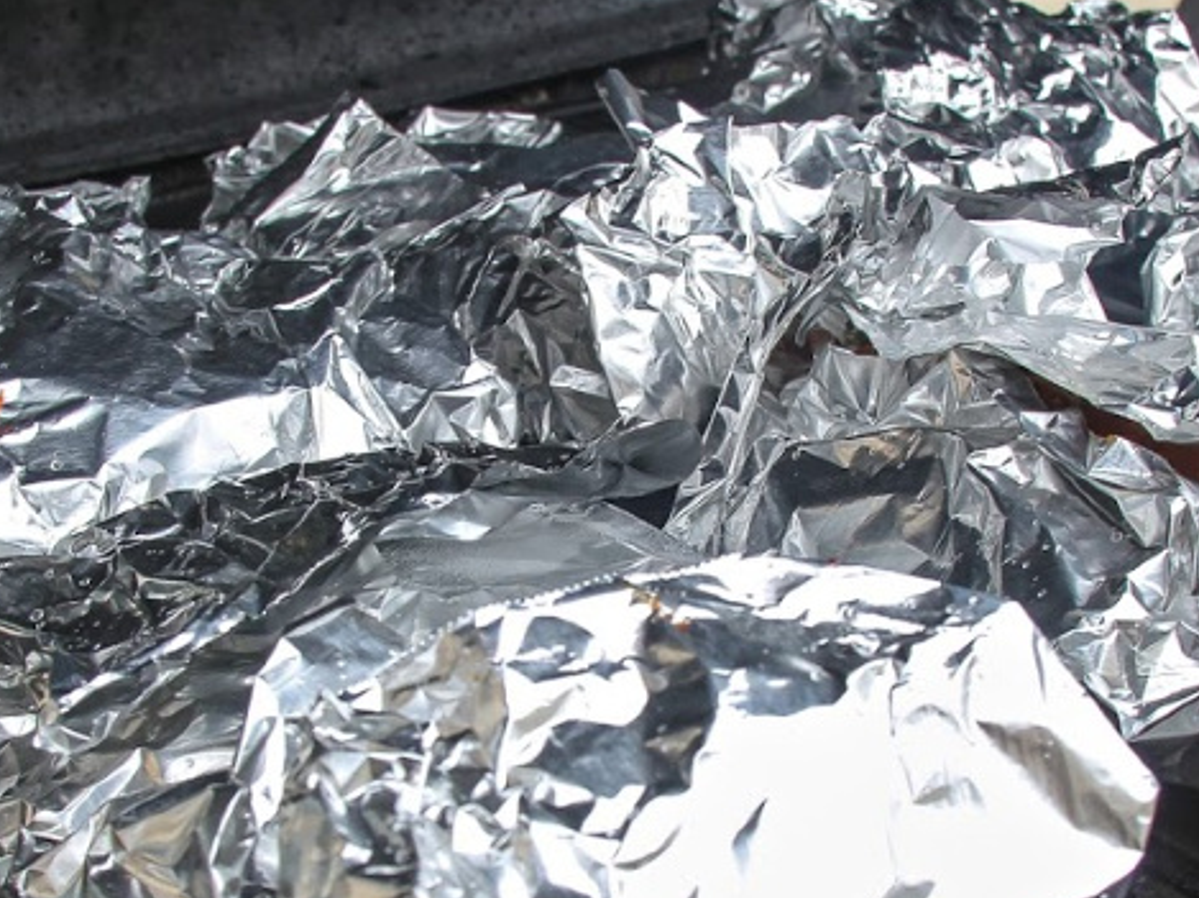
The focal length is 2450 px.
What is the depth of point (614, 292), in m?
0.653
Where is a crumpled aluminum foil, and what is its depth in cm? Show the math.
Location: (550, 853)
Opposite edges: (8, 883), (1144, 822)
Apparent size = √((1144 - 8)² + (883 - 822)²) = 1138 px
Real size ≈ 22.0 cm
Depth = focal length · real size / apparent size = 2450 · 22.0 / 1138 = 47.4 cm
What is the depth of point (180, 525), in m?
0.600
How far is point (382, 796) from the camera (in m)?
0.471
